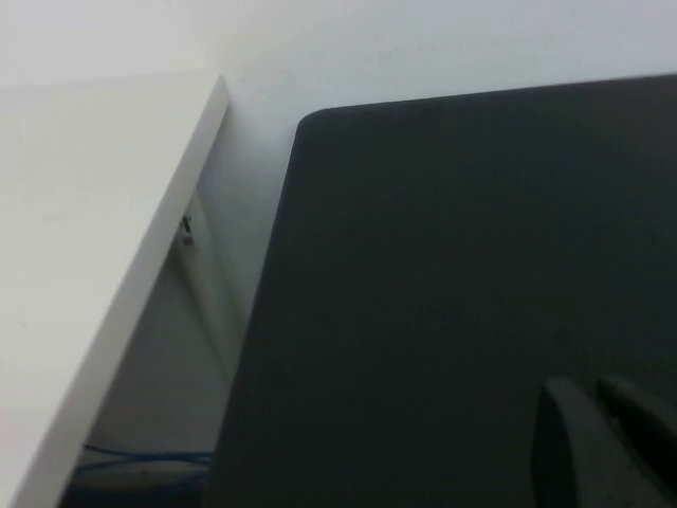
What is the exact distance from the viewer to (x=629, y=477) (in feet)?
0.274

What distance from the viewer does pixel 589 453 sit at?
8.7 cm

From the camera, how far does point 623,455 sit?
0.088m

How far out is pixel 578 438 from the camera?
3.56 inches

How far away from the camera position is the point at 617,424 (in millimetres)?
95
